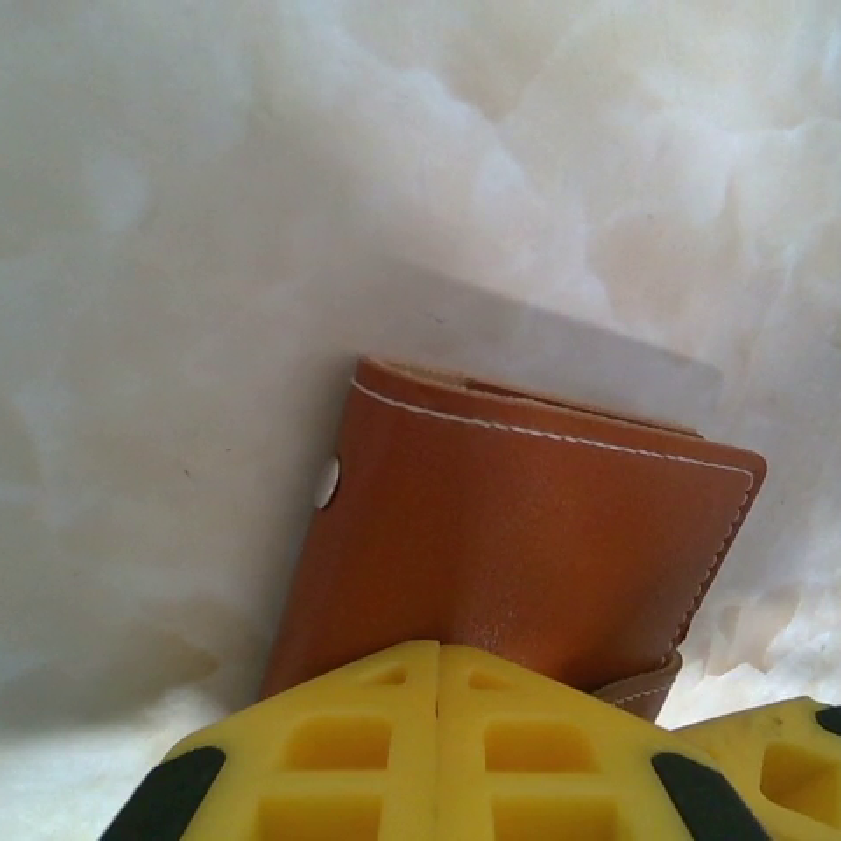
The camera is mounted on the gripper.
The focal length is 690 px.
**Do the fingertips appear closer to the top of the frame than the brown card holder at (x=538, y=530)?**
no

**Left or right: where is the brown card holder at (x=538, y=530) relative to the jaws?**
right

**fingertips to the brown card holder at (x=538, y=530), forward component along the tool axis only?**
0.009m

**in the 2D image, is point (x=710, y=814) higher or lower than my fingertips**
lower

